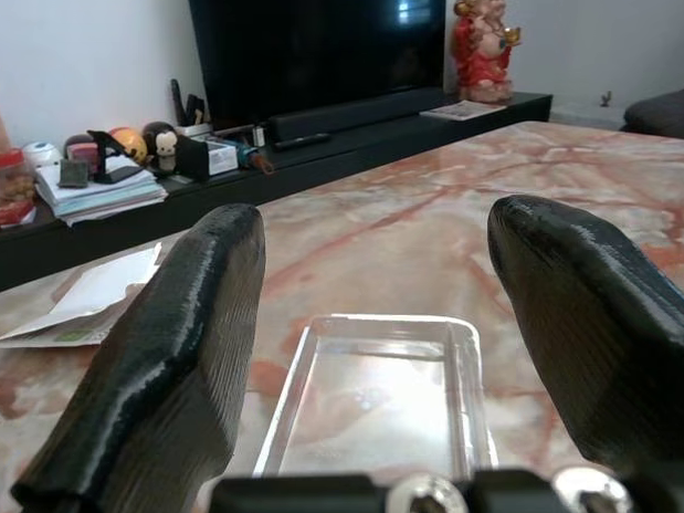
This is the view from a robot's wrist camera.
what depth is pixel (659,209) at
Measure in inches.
Around 18.4 inches

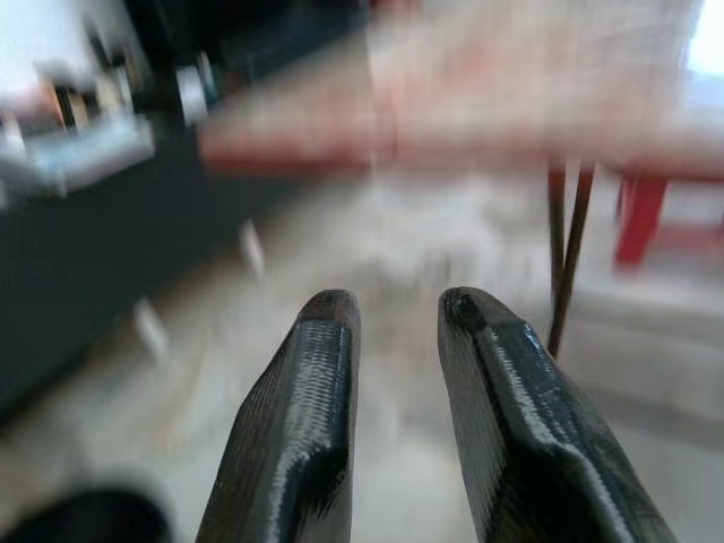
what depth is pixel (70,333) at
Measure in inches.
Around 37.7 inches

